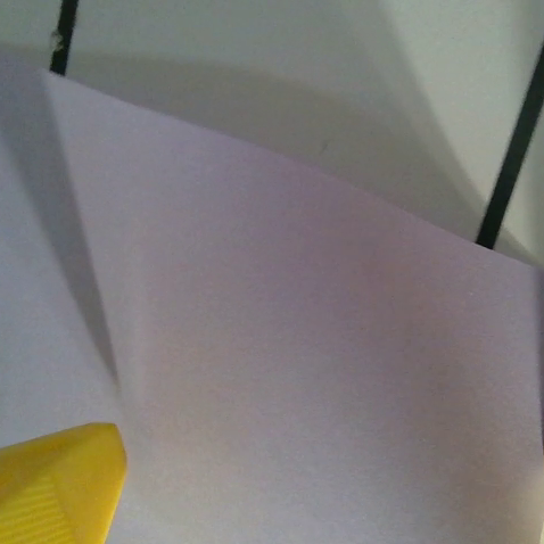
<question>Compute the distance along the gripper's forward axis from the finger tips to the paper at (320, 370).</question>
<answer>1.2cm</answer>
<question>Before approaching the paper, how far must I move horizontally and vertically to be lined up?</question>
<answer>0.2cm to the left, 1.0cm up</answer>
